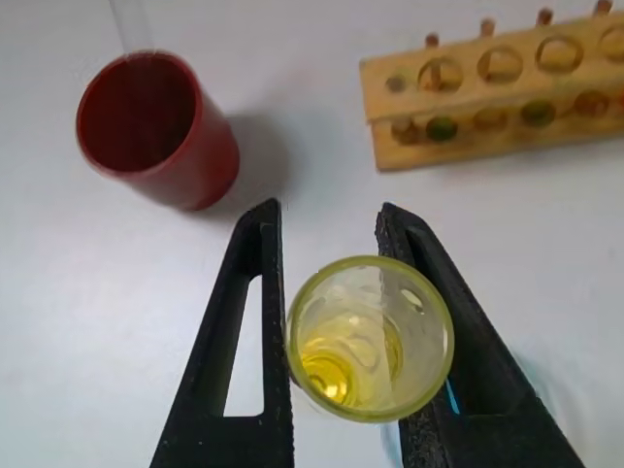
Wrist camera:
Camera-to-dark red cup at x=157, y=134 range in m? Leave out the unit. 0.442
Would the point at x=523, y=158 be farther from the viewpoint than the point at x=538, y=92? Yep
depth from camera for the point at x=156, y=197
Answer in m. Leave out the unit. 0.403
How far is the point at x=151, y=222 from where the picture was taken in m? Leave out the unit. 0.451
